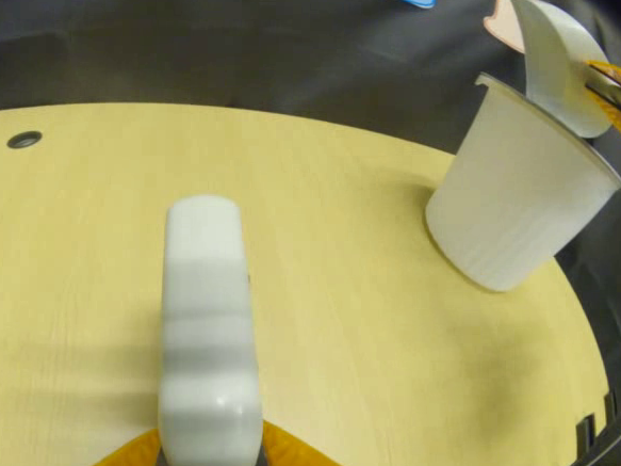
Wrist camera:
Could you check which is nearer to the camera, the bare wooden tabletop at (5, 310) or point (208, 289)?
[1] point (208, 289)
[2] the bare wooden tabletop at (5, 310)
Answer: [1] point (208, 289)
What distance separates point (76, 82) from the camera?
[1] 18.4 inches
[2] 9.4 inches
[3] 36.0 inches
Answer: [1] 18.4 inches
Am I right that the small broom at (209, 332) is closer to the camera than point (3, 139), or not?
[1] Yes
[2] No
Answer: [1] Yes
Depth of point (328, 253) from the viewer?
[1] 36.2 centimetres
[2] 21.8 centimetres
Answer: [1] 36.2 centimetres
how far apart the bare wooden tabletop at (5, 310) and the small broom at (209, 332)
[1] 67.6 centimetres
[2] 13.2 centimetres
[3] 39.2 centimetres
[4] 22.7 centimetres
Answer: [4] 22.7 centimetres
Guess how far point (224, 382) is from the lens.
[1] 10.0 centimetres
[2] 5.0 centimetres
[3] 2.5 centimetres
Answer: [1] 10.0 centimetres
